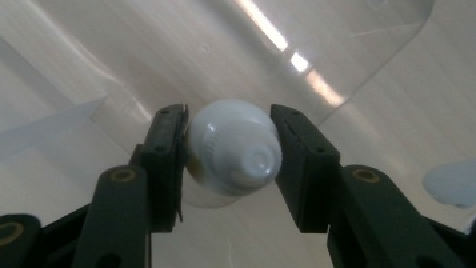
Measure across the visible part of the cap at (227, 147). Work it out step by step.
Real size ≈ 2.8 cm
Edge pixels: (186, 146), (280, 150)
Size in pixels = √((280 − 186)² + (150 − 146)²) = 94 px
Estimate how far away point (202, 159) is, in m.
0.08
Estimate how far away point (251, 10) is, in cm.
14.9
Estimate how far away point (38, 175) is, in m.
0.17
